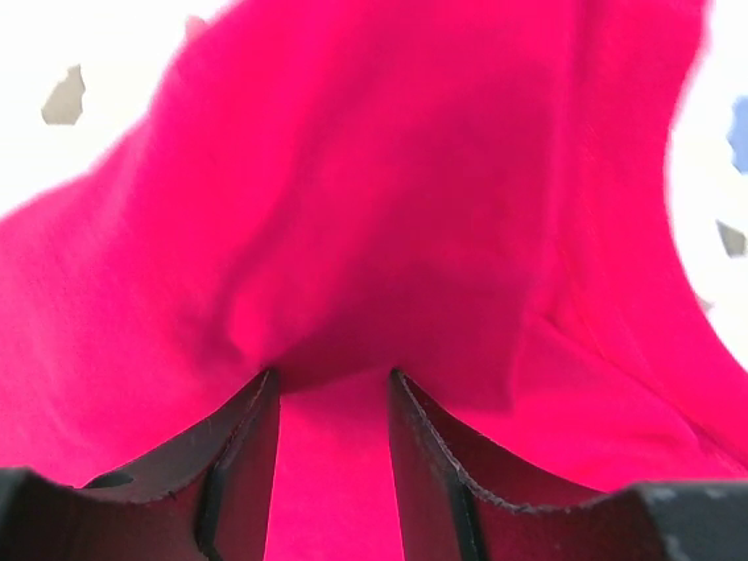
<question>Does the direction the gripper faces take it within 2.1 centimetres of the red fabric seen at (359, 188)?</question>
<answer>no</answer>
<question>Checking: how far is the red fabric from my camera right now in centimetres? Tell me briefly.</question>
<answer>Close to 12.5 centimetres.</answer>
